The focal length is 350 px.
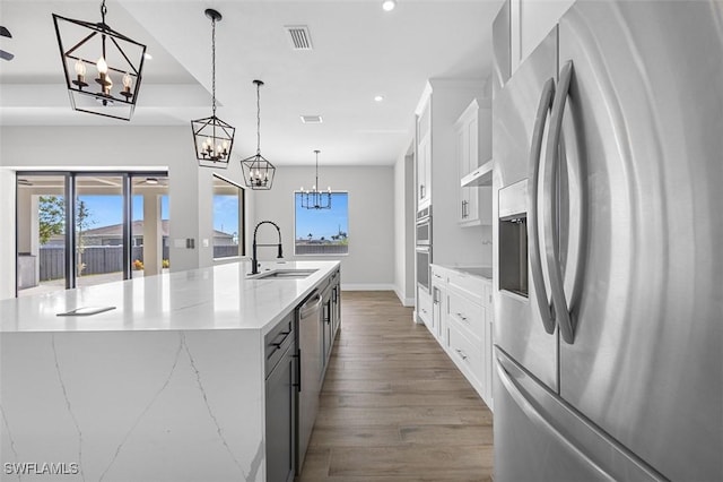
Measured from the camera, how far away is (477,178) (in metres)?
2.69

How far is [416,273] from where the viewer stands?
4914 mm

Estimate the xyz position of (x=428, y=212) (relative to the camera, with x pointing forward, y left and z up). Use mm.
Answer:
(4137, -788, 338)

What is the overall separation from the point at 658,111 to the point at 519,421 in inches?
35.7

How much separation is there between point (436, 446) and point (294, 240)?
7.02m

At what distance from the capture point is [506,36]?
1364 millimetres

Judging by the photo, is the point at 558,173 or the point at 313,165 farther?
the point at 313,165

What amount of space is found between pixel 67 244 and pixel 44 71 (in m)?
2.63

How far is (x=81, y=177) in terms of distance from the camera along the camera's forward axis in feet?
18.6

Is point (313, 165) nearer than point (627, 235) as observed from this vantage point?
No

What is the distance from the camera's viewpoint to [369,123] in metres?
5.35

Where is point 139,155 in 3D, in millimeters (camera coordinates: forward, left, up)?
(5305, 3336, 1282)

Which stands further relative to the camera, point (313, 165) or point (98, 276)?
point (313, 165)

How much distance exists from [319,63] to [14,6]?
2551 mm

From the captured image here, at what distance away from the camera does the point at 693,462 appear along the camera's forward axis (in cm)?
53

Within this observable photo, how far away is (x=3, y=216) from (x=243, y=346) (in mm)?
6910

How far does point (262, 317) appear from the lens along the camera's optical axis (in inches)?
45.8

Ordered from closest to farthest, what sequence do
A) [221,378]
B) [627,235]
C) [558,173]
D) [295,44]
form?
1. [627,235]
2. [558,173]
3. [221,378]
4. [295,44]

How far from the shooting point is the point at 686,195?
54 centimetres

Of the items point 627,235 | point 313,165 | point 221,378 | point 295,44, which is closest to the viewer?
point 627,235

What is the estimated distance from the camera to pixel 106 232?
18.5ft

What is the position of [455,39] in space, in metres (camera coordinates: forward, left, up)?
(3.11, -0.83, 1.78)

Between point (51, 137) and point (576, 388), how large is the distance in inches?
279
